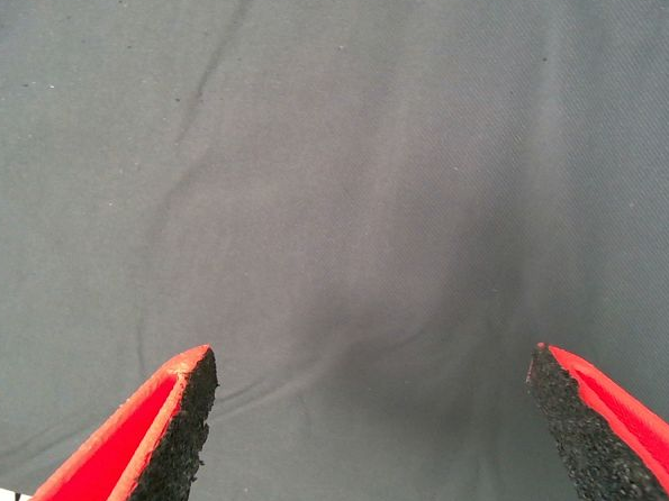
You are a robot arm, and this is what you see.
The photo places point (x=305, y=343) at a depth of 179 mm.
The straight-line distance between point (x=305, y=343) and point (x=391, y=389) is 41 mm.
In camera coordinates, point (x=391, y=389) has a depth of 179 mm.
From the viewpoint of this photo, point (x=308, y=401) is 184 mm away.
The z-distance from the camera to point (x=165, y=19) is 161 mm.
